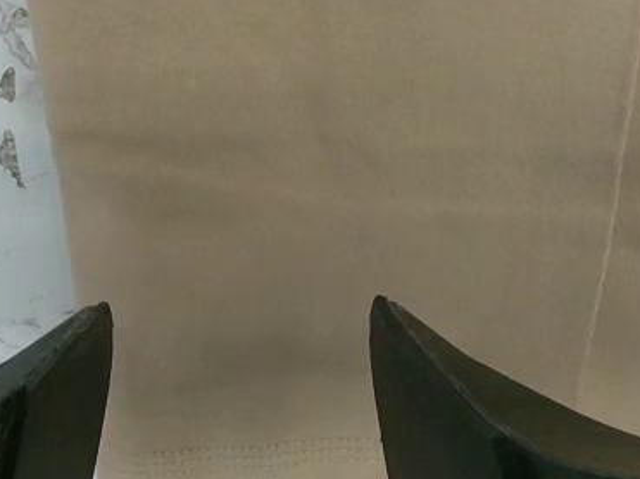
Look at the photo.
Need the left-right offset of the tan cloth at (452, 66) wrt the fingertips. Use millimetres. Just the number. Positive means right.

48

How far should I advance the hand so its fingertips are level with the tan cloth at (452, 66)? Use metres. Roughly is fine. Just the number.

0.04

